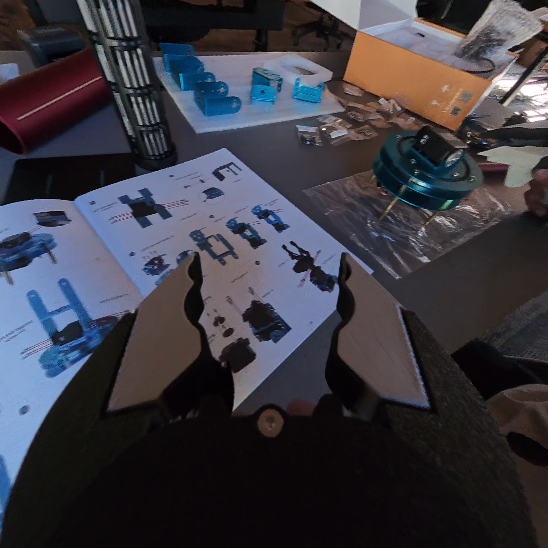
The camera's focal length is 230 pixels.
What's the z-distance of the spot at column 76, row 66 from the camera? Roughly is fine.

12 inches.

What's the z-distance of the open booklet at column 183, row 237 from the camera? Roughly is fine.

10 inches.

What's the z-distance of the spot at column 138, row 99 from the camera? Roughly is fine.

10 inches.

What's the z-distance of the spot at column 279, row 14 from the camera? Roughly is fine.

41 inches.

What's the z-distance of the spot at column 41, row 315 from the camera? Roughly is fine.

7 inches.

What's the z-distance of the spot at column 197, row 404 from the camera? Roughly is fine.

3 inches.

